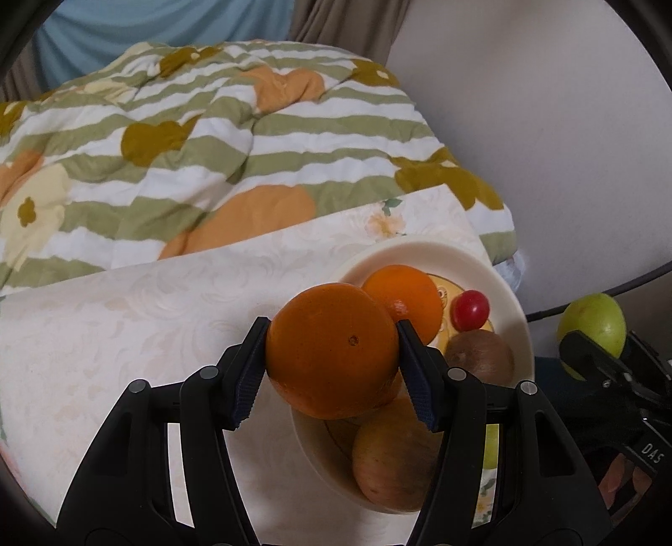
Operator: Please tell me the depth of the bowl seen at (420, 251) as seen from the camera.
(A) 12 centimetres (B) 45 centimetres (C) 18 centimetres (D) 29 centimetres
Robot: C
Operator: Give me the direct distance from the bowl seen at (420, 251) to the spot at pixel (212, 133).
(A) 83 centimetres (B) 40 centimetres
Robot: B
Operator: If you measured from the camera, how much farther would the spot at pixel (212, 133) be than the spot at pixel (274, 336)?
(A) 45 centimetres (B) 29 centimetres
Robot: B
Operator: Looking at this photo, what's the depth of the spot at pixel (186, 88)?
(A) 23 centimetres (B) 51 centimetres
Robot: B
Operator: How far is the spot at pixel (223, 147) from where the picture was taken?
(A) 21 centimetres (B) 39 centimetres
Robot: B
Operator: Which is nearer to us in this shot, the spot at pixel (179, 448) or the spot at pixel (450, 219)?
(A) the spot at pixel (450, 219) (B) the spot at pixel (179, 448)
Robot: B
